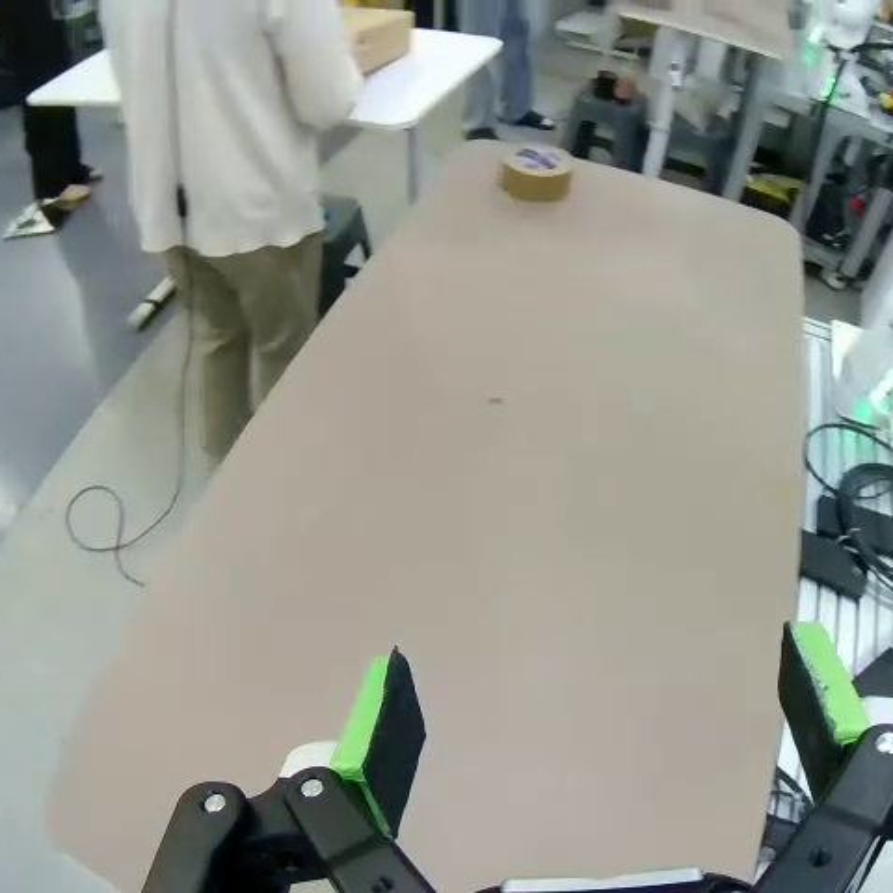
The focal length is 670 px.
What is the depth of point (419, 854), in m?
0.462
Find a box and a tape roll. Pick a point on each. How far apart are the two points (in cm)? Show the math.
Box: at (378, 32), depth ≈ 121.5 cm
Tape roll: at (534, 172), depth ≈ 95.7 cm
Difference across the image ≈ 57.6 cm
Depth difference = 121.5 − 95.7 = 25.8 cm
Total distance = √(difference across the image² + depth difference²) = √(57.6² + 25.8²) = 63.1 cm
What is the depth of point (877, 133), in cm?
182.1
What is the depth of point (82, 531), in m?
1.514
